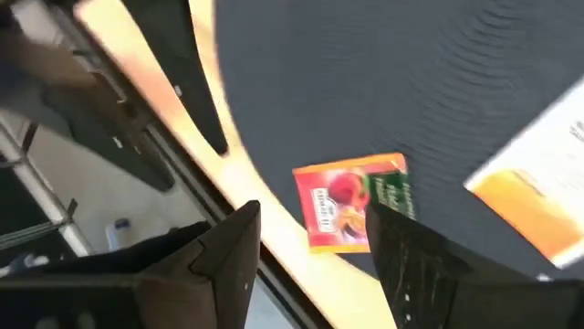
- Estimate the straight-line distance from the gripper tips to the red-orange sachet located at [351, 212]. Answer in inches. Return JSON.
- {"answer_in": 4.1}
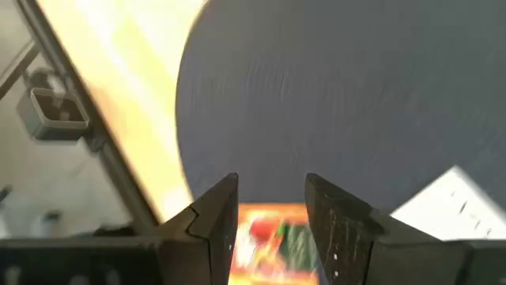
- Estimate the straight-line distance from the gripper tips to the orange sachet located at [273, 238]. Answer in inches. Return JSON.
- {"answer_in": 4.8}
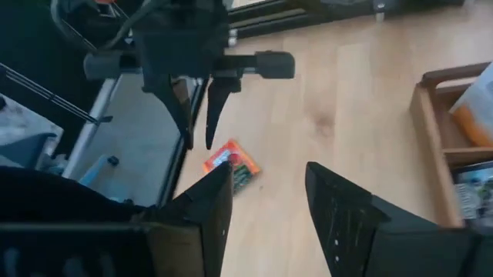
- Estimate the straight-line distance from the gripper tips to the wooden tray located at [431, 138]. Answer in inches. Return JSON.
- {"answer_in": 8.6}
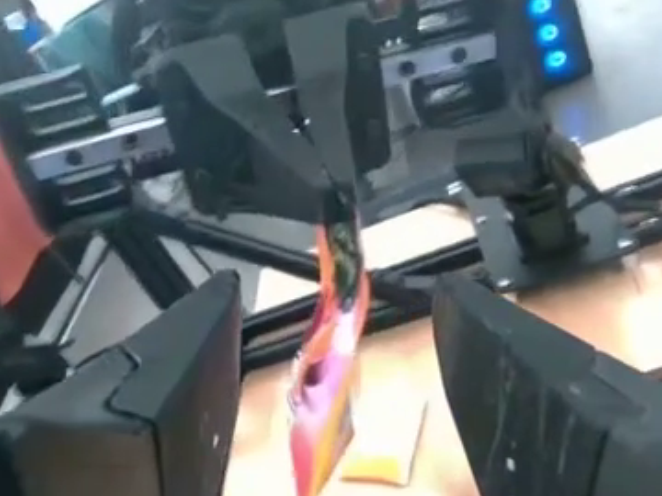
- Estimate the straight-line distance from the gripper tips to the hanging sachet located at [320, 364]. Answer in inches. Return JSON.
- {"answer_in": 1.7}
